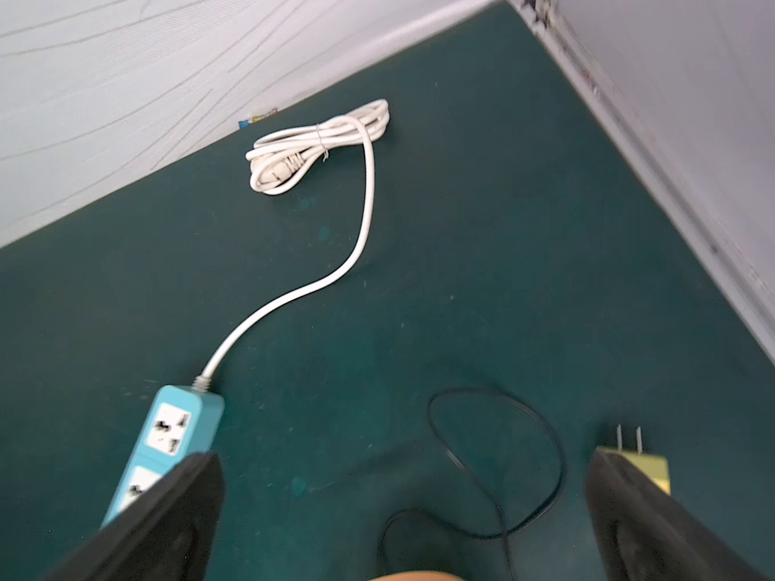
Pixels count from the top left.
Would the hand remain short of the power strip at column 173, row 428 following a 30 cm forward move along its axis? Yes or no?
no
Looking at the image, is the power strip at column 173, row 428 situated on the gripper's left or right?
left
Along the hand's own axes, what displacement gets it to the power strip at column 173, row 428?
19.6 cm left, 19.2 cm down and 18.4 cm forward
